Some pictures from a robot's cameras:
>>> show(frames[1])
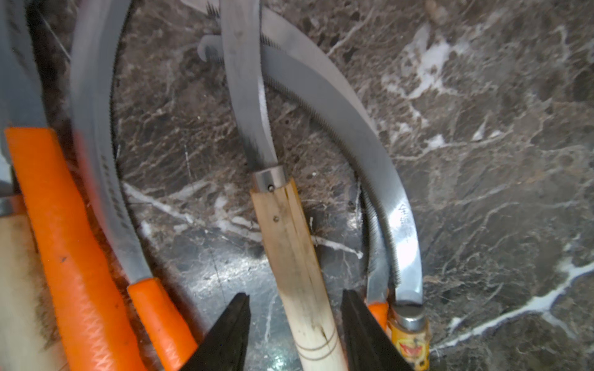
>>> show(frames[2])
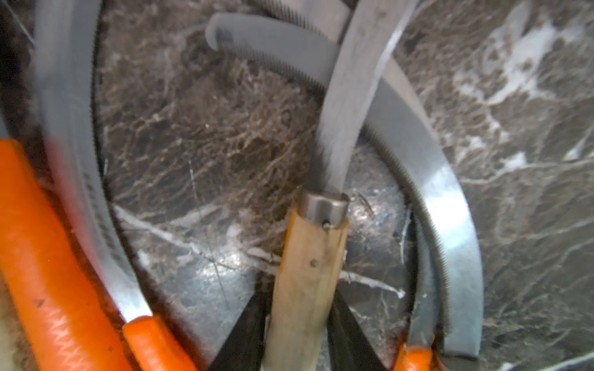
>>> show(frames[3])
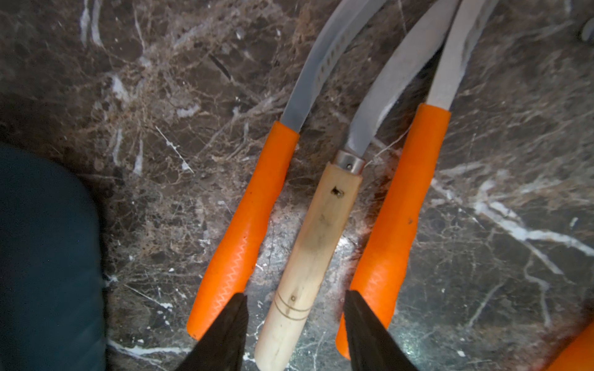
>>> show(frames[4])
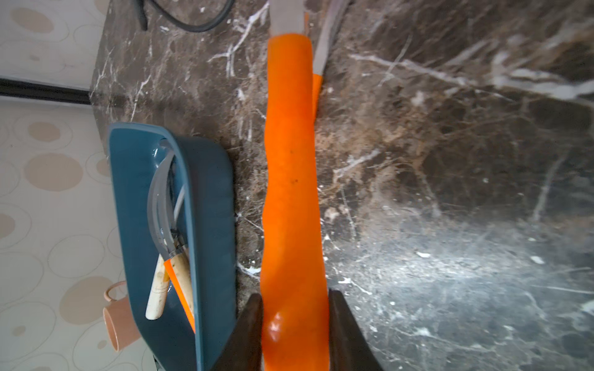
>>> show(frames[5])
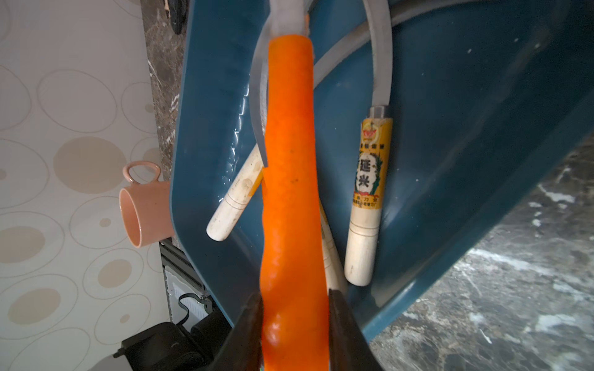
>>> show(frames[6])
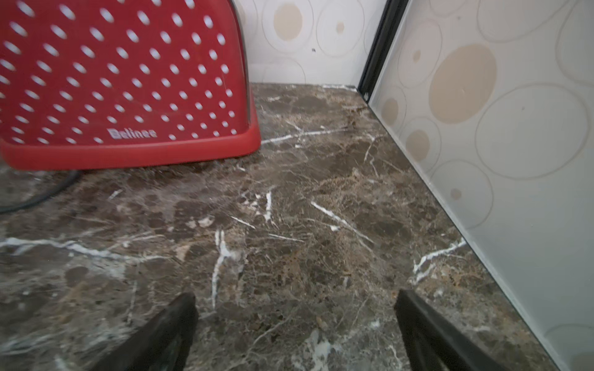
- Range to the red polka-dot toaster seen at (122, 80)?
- Depth: 0.187 m.
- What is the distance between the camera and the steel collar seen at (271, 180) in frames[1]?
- Depth: 0.088 m.
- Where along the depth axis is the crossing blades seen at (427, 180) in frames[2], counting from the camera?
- I'd estimate 0.073 m.
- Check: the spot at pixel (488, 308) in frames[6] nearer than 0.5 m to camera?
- yes
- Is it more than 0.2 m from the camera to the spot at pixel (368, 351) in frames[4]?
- no
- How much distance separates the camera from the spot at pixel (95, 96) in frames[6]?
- 0.191 m or so.
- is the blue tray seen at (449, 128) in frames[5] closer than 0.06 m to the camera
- no
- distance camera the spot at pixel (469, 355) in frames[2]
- It's 0.094 m away.
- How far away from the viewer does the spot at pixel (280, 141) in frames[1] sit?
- It's 0.102 m away.
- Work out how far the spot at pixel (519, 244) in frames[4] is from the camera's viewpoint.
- Around 0.123 m.
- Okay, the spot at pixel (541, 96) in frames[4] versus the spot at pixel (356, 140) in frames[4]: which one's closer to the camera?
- The spot at pixel (541, 96) in frames[4] is the nearer one.
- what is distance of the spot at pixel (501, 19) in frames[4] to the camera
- That's 0.114 m.
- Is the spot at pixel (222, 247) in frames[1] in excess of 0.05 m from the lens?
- yes
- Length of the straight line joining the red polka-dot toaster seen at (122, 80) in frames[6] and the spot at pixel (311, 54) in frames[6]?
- Approximately 0.383 m.
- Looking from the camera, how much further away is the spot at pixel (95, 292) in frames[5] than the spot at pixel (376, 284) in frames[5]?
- Depth difference is 0.267 m.
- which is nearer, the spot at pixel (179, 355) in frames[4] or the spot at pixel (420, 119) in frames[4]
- The nearer one is the spot at pixel (420, 119) in frames[4].
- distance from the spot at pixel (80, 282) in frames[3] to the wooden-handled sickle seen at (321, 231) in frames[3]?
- About 0.173 m, straight-line.
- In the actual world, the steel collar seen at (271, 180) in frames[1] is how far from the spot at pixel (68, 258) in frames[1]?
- Roughly 0.099 m.
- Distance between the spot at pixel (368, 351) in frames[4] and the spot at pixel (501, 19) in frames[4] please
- Approximately 0.168 m.
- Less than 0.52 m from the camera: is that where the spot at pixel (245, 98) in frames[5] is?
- yes
